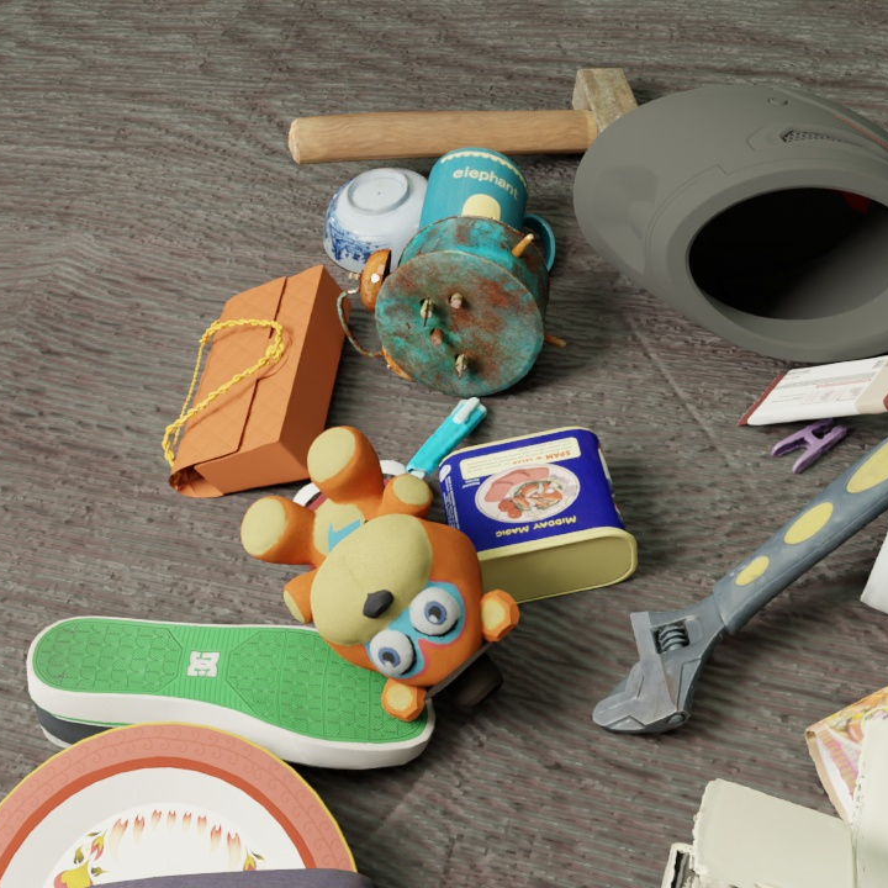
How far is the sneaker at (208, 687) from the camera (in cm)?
67.5
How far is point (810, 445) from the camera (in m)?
0.75
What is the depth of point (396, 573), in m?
0.61
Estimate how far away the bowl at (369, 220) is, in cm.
95.4
